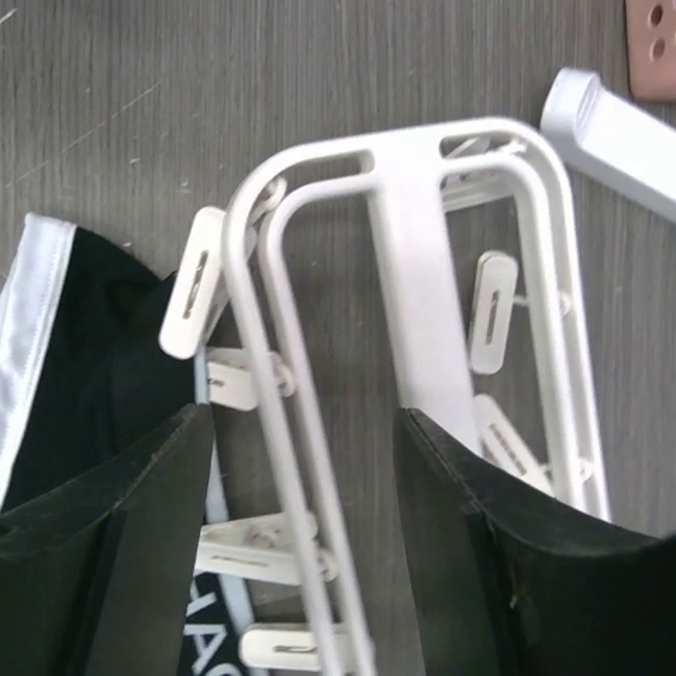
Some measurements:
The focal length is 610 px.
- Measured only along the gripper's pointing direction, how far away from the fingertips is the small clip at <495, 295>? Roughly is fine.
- ~10 cm.
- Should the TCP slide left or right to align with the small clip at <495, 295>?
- Right.
